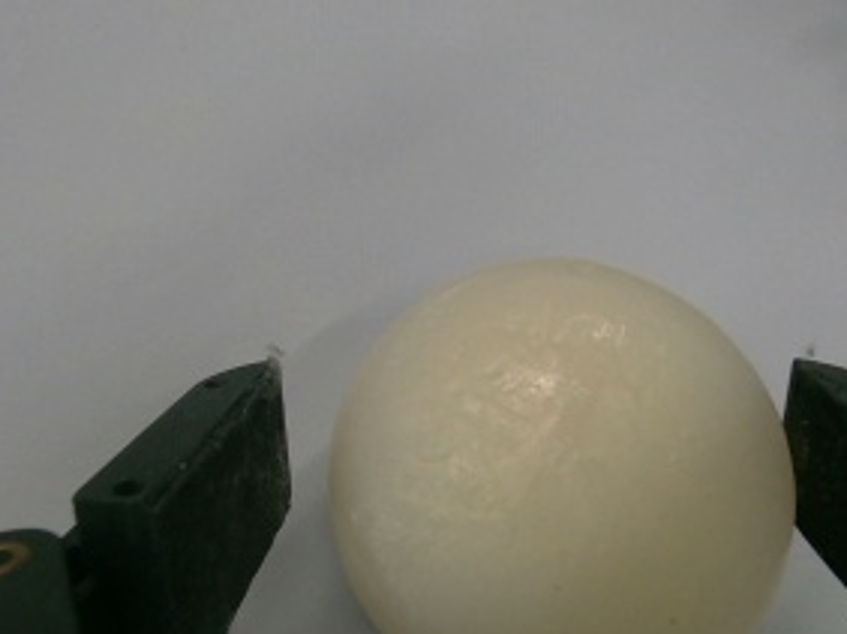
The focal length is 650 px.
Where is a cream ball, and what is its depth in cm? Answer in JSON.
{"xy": [560, 473], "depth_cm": 8.2}
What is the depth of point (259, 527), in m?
0.086
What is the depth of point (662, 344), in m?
0.091
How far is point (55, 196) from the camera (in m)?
0.141
